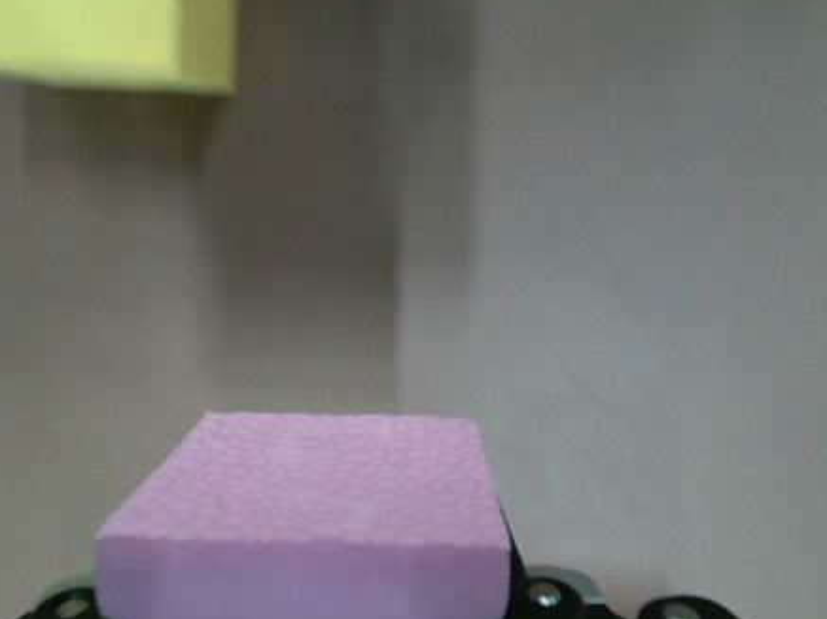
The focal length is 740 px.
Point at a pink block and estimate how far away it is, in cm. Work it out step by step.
Position in the image: (305, 559)
Opposite edges: (97, 559), (508, 559)
Size in pixels = 508 - 97 = 411 px
True size ~ 6.1 cm
Distance = focal length * true size / size in pixels = 740 * 6.1 / 411 = 11.0 cm
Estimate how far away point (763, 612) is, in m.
0.27
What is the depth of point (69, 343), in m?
0.27
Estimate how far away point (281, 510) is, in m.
0.12
